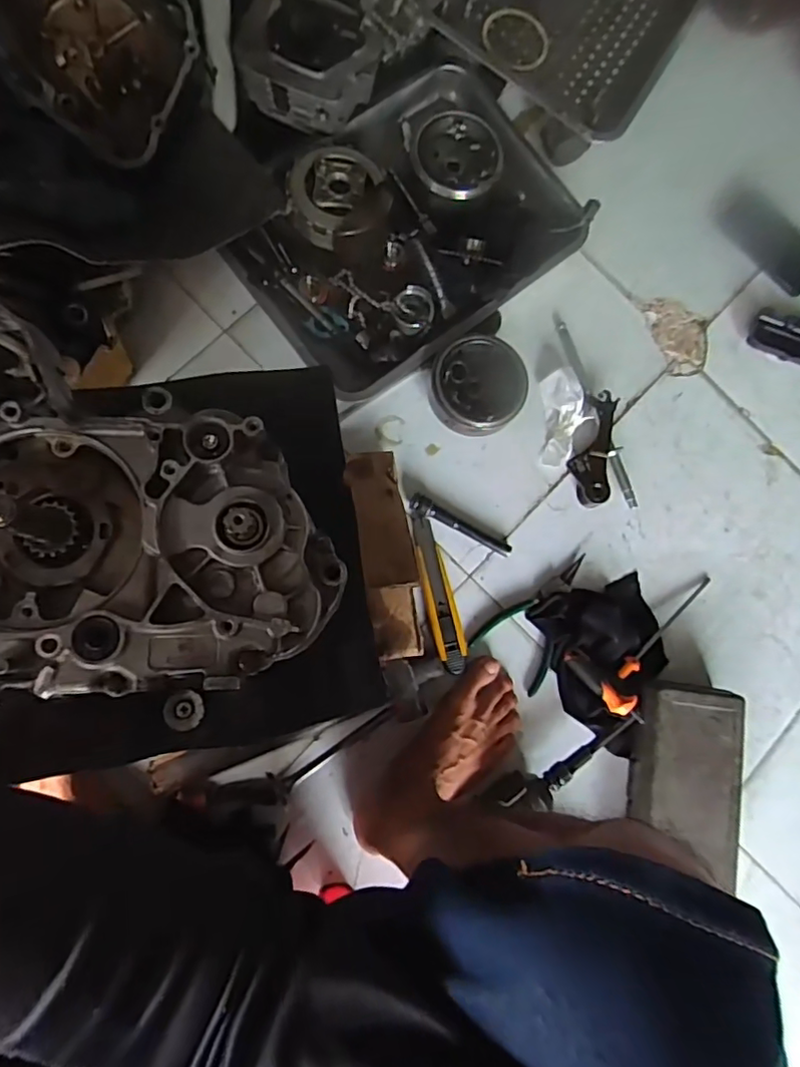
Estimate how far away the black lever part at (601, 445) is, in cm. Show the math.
Edge pixels: (599, 393), (590, 507)
Real span parallel to the image plane ≈ 13.5 cm
Span in the image = sqrt((599 - 590)^2 + (507 - 393)^2) = 114 px
Focal length ≈ 590 px
Distance from the camera = focal length * real span / span in the image = 590 * 13.5 / 114 = 69.9 cm
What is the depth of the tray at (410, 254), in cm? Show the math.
Edge pixels: (275, 324), (523, 135)
Real span parallel to the image plane ≈ 35.8 cm
Span in the image = sqrt((523 - 275)^2 + (324 - 135)^2) = 312 px
Distance from the camera = focal length * real span / span in the image = 590 * 35.8 / 312 = 67.7 cm
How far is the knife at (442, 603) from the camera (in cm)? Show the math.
Edge pixels: (417, 513), (458, 674)
Real span parallel to the image plane ≈ 18.4 cm
Span in the image = sqrt((458 - 417)^2 + (674 - 513)^2) = 166 px
Distance from the camera = focal length * real span / span in the image = 590 * 18.4 / 166 = 65.4 cm
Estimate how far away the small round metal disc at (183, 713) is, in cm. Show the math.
Edge pixels: (183, 690), (183, 732)
Real span parallel to the image plane ≈ 3.1 cm
Span in the image = 732 - 690 = 42 px
Distance from the camera = focal length * real span / span in the image = 590 * 3.1 / 42 = 43.5 cm
